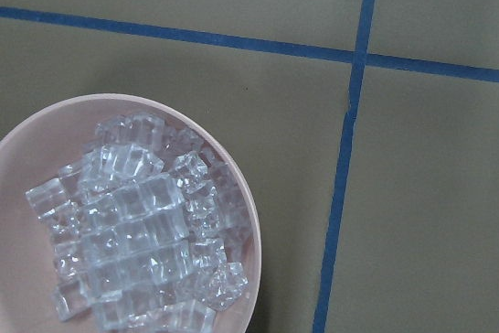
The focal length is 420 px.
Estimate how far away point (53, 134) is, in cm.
29.9
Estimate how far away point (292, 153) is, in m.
0.352
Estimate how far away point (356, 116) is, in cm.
34.7
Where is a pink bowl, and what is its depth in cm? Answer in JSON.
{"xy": [47, 141], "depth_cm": 30.1}
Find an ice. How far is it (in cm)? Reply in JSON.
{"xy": [69, 299], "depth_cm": 32.0}
